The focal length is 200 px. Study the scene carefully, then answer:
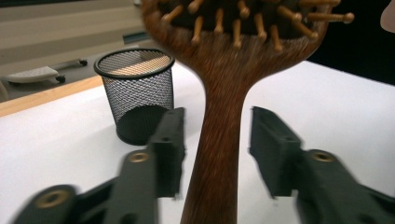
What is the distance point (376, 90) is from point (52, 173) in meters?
0.513

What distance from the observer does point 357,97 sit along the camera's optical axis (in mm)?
343

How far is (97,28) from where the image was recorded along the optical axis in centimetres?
126.8

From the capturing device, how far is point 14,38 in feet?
3.410

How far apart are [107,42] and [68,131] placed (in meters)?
1.255

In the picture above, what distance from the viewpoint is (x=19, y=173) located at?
22.3 cm

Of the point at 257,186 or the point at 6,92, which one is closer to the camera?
the point at 257,186

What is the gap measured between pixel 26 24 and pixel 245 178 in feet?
4.454

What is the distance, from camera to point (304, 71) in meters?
0.428

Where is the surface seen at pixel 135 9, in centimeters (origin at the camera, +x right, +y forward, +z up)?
(-42.2, 136.1, 69.1)

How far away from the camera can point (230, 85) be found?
0.090 m

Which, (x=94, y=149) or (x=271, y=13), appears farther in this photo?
(x=94, y=149)

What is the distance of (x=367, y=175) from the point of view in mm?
217

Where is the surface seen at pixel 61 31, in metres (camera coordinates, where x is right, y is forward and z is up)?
(-0.787, 1.154, 0.465)

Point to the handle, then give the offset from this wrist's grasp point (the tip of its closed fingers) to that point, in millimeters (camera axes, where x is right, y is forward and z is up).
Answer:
(219,140), offset (0, -22, -5)

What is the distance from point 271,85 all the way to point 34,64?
52.52 inches

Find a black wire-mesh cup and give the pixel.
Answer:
(136, 90)

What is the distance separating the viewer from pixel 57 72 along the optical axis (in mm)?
1624

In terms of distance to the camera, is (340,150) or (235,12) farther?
(340,150)
